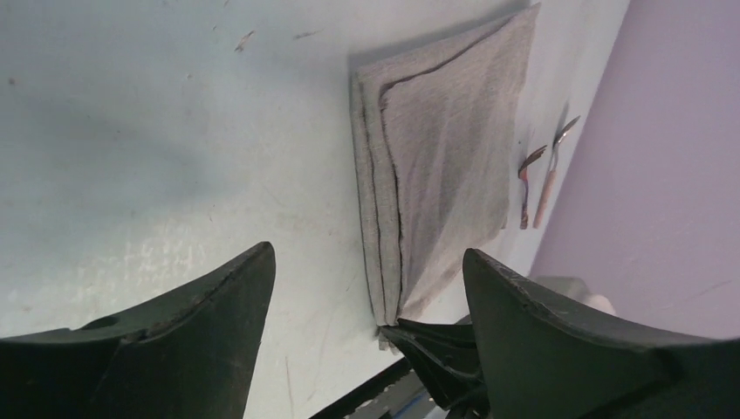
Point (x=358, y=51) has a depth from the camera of 20 centimeters.
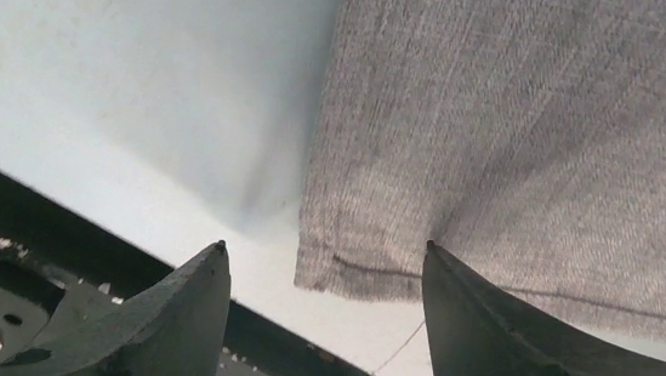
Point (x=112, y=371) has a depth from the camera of 7 centimeters.
